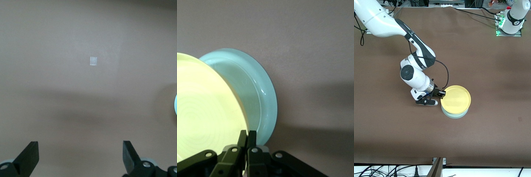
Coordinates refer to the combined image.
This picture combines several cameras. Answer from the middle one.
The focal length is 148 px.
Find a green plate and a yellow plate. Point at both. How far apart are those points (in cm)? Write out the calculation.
Green plate: at (258, 93), depth ≈ 20.6 cm
Yellow plate: at (185, 109), depth ≈ 19.8 cm
Gap across the image ≈ 10.0 cm
Depth gap = 20.6 - 19.8 = 0.8 cm
Straight-line distance = √(gap across the image² + depth gap²) = √(10.0² + 0.8²) = 10.0 cm
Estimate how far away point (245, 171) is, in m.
0.155
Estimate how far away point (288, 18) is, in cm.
19.4
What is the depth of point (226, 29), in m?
0.235
